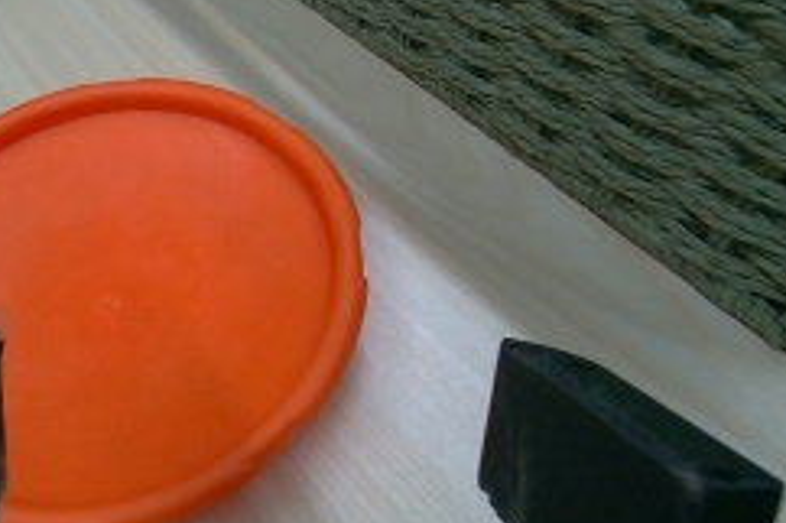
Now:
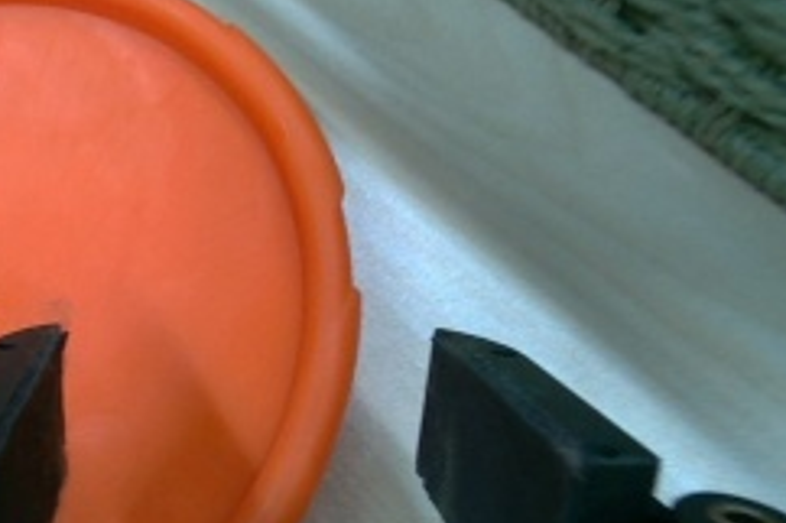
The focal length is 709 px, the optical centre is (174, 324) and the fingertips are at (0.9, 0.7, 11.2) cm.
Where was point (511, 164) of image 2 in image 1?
[474, 222]
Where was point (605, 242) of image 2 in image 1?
[535, 272]
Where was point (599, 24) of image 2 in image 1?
[530, 138]
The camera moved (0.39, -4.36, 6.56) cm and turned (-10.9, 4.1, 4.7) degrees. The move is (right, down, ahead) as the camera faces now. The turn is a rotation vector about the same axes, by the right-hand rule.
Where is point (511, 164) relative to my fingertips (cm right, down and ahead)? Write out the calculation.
Match in image 1: (474, 222)
Lens distortion: small
With the camera's turn undone = (474, 222) rotated by (10.9, -4.1, -4.7) degrees = (414, 60)
Disparity in y = 60 - 164 = -104 px
Pixels from centre = 60 - 324 = -264 px
Depth = (focal length * move down - pixels from centre * move ahead) / disparity = (709 * (-4.36) - (-264) * 6.56) / (-104) = (-3091.24 - (-1731.84)) / (-104) = -1359.4 / (-104) = 13.1 cm
Right of the camera = (x - centre x) * depth / focal length = (511 - 174) * 13.1 / 709 = 6.2 cm
Down from the camera = (y - centre y) * depth / focal length = (164 - 324) * 13.1 / 709 = -3.0 cm
Offset = (right, down, depth) - fingertips = (6.2, -3.0, 13.1) - (0.9, 0.7, 11.2) = (5.3, -3.7, 1.9) cm
Between the fingers? no
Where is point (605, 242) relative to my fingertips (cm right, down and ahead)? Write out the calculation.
Match in image 1: (535, 272)
Lens distortion: small
With the camera's turn undone = (535, 272) rotated by (10.9, -4.1, -4.7) degrees = (474, 109)
Disparity in y = 109 - 242 = -133 px
Pixels from centre = 109 - 324 = -215 px
Depth = (focal length * move down - pixels from centre * move ahead) / disparity = (709 * (-4.36) - (-215) * 6.56) / (-133) = (-3091.24 - (-1410.4)) / (-133) = -1680.84 / (-133) = 12.6 cm
Right of the camera = (x - centre x) * depth / focal length = (605 - 174) * 12.6 / 709 = 7.7 cm
Down from the camera = (y - centre y) * depth / focal length = (242 - 324) * 12.6 / 709 = -1.5 cm
Offset = (right, down, depth) - fingertips = (7.7, -1.5, 12.6) - (0.9, 0.7, 11.2) = (6.8, -2.2, 1.4) cm
Between the fingers? no
